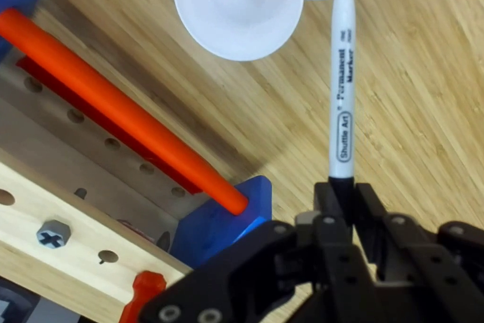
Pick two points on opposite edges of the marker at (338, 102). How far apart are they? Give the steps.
True size ~ 1.1 cm
Opposite edges: (330, 102), (354, 103)
Size in the image = sqrt((354 - 330)**2 + (103 - 102)**2) = 24 px
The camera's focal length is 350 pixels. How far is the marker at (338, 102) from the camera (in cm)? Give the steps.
Distance from the camera = focal length * true size / size in the image = 350 * 1.1 / 24 = 16.0 cm
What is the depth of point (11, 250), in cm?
42.7
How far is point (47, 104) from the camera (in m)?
0.305
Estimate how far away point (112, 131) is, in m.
0.320
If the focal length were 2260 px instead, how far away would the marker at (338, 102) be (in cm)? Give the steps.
Distance from the camera = focal length * true size / size in the image = 2260 * 1.1 / 24 = 103.6 cm
